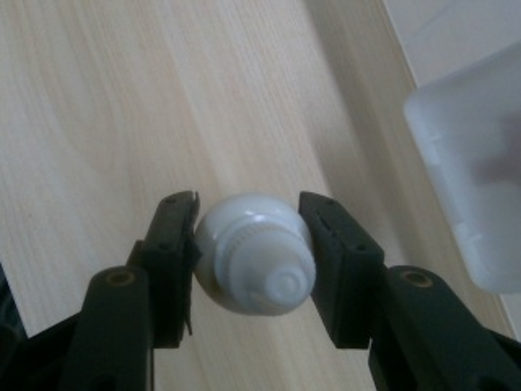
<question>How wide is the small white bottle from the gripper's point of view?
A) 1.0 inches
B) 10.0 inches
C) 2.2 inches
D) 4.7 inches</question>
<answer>A)</answer>
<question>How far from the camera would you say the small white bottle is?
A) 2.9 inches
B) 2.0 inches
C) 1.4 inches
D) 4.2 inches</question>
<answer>A)</answer>
